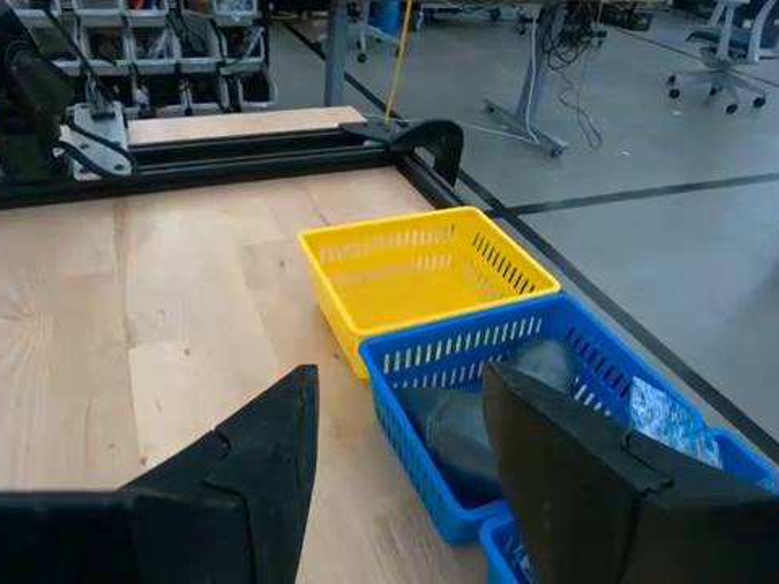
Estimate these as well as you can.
1. What's the lateral misalignment of the yellow plastic bin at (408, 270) relative to the jaws? [m] Leave out the unit. Positive means right.
0.037
2. How far should I advance the hand so its fingertips are level with the yellow plastic bin? [m] Leave out the unit.
0.310
